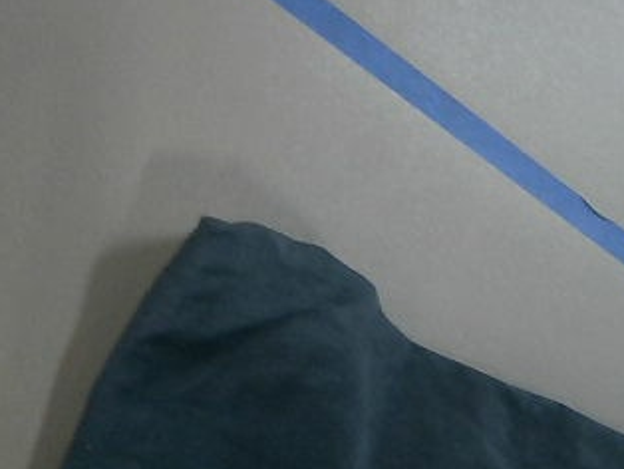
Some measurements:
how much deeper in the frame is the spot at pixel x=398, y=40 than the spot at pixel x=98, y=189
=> 3.9 centimeters
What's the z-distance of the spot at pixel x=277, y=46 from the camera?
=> 24.9 centimeters
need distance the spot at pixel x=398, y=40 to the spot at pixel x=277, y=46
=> 3.9 centimeters
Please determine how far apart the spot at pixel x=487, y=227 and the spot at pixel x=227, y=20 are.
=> 10.0 centimeters
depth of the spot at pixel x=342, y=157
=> 25.8 centimeters
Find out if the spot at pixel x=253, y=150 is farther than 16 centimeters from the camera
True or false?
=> true
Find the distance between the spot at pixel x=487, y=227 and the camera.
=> 27.9 centimeters
